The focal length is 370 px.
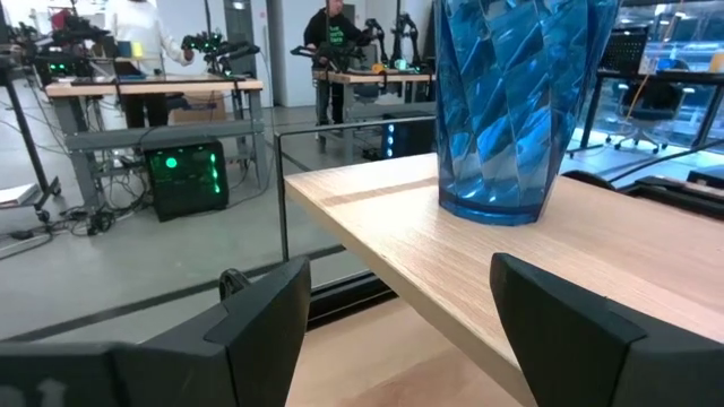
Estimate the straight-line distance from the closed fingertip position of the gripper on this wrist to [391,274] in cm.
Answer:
6.3

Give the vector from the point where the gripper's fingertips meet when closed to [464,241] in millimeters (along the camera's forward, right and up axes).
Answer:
(84, 42, 1)

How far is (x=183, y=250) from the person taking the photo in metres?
2.138

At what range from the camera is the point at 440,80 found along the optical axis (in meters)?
0.200

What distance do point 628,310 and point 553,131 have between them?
13.4 centimetres

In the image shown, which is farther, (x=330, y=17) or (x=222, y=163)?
(x=330, y=17)

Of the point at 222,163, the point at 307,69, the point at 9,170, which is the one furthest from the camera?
the point at 307,69

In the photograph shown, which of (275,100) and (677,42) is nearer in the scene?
(677,42)

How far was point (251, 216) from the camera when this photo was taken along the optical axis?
2565 millimetres

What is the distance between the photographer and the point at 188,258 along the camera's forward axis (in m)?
2.061

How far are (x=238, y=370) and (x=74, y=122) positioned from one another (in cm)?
288.8

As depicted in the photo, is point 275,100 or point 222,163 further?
point 275,100

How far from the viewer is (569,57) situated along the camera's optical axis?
164 millimetres

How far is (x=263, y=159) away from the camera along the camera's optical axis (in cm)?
281.3

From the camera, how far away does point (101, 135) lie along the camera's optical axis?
2.309 meters

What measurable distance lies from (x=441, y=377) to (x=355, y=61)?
334.4 centimetres

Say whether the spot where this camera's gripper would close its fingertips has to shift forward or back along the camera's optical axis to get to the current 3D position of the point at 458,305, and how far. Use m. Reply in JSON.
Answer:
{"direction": "forward", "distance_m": 0.035}

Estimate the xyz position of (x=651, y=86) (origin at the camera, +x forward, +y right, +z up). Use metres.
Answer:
(3.705, 2.919, 1.233)

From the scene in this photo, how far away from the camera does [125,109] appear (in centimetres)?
251.0

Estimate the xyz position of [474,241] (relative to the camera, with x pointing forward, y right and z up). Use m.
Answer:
(0.194, 0.058, -0.018)

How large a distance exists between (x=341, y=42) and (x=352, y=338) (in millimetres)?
3442

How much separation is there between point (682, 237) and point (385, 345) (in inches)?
8.78

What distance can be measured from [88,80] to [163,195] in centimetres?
82.3

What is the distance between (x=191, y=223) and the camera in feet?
8.085

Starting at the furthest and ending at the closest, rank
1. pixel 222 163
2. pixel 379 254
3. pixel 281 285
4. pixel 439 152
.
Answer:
pixel 222 163 → pixel 439 152 → pixel 379 254 → pixel 281 285

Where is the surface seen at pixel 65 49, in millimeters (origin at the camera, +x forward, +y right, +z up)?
(2447, -2029, 1066)

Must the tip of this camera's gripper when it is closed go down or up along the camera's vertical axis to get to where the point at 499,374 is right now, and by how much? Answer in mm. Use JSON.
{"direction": "down", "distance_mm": 38}
